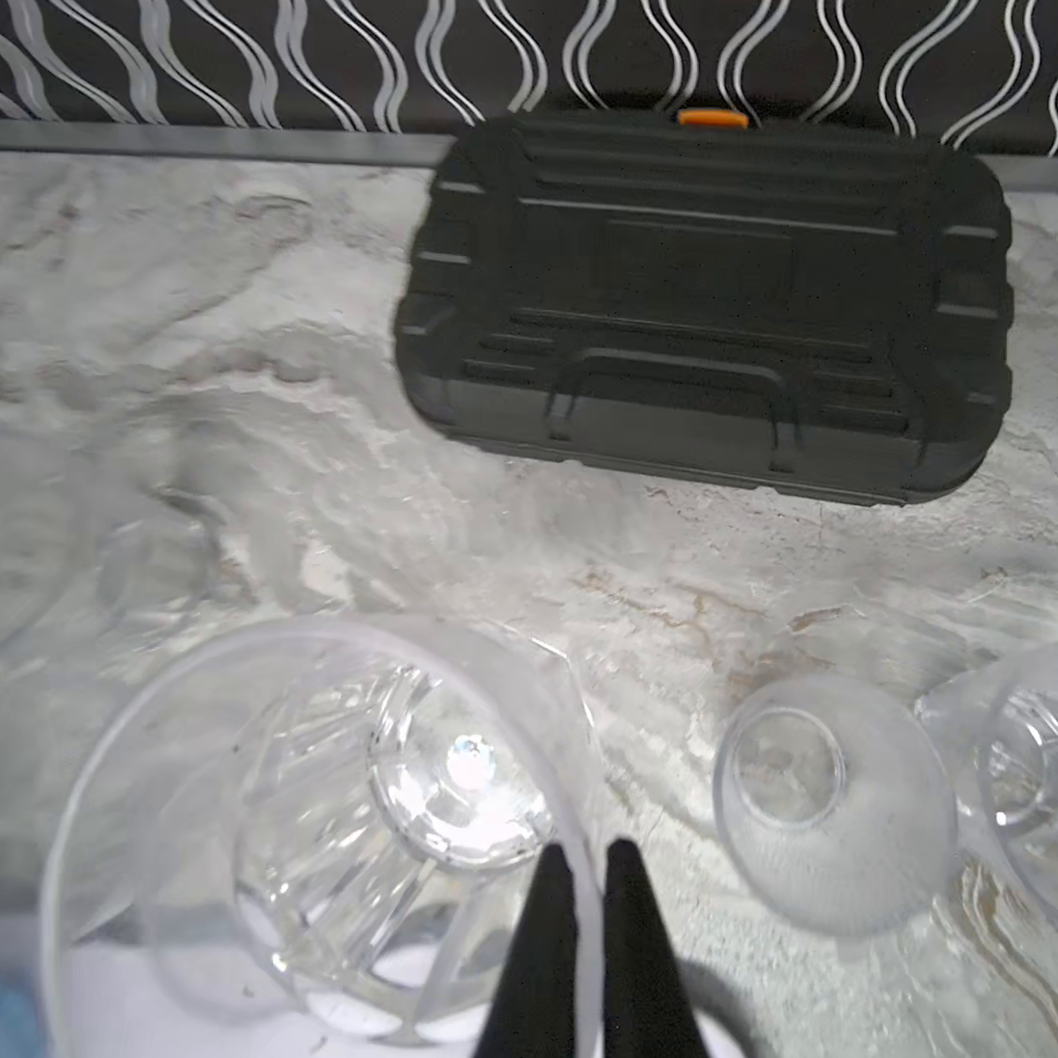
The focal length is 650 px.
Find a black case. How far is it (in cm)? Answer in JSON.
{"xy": [727, 306], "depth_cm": 26.4}
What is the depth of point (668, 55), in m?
0.359
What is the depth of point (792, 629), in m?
0.294
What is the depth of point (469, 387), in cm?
26.7
